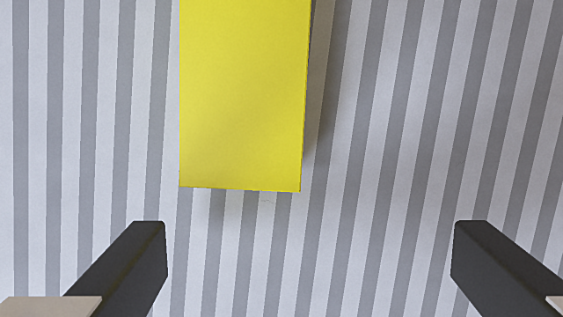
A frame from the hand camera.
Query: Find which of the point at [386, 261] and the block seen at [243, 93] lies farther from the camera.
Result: point at [386, 261]
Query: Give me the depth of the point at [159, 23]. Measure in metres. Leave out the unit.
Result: 0.195
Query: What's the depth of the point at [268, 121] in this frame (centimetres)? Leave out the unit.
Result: 15.8
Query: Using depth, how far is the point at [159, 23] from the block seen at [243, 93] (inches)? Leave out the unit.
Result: 2.7
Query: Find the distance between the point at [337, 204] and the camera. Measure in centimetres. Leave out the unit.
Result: 21.0
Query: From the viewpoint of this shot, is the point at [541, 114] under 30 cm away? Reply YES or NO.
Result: YES
